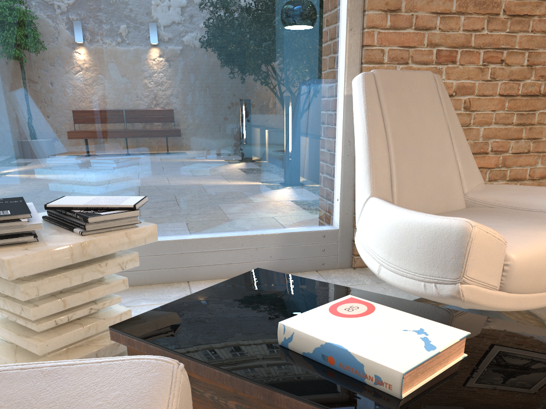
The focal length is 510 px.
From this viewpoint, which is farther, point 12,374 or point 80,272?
point 80,272

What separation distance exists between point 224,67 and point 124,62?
1.49 feet

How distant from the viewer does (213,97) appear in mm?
2578

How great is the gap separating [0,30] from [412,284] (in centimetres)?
199

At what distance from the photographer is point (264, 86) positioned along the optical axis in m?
2.63

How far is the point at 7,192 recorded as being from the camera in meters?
2.43

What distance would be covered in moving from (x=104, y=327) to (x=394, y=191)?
1.26 metres

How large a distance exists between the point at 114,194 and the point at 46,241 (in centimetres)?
111

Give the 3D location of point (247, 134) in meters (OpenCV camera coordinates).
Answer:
(-0.13, -0.34, 2.64)

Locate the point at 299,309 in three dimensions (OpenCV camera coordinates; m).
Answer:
(0.07, 0.28, 1.33)

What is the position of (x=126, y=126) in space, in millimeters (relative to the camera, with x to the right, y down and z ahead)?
(-682, -353, 2506)

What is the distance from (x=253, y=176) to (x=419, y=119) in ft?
2.78

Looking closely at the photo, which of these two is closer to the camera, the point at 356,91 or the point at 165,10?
the point at 356,91

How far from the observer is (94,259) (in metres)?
1.59

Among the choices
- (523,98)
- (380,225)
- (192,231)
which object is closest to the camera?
(380,225)

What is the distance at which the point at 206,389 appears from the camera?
43.2 inches

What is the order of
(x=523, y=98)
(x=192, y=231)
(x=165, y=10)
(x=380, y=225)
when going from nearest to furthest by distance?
(x=380, y=225), (x=165, y=10), (x=192, y=231), (x=523, y=98)

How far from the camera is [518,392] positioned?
91cm

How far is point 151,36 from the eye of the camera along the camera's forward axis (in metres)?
2.47

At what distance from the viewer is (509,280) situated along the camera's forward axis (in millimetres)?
1582

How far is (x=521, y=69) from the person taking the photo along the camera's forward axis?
9.26 feet

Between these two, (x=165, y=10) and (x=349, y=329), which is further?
(x=165, y=10)

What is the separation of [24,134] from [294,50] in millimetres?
1311
